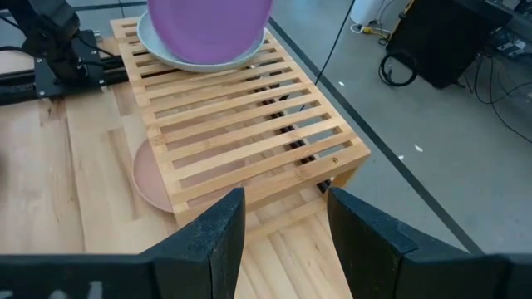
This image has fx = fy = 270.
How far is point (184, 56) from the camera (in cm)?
38.7
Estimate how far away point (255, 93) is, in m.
0.393
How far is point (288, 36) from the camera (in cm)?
235.7
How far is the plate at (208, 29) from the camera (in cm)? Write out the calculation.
Actual size ~ 14.7 cm
Edge pixels: (156, 32), (262, 32)
Size in the image = 262 - 156 = 106 px
Depth = focal length * actual size / size in the image = 270 * 14.7 / 106 = 37.4 cm
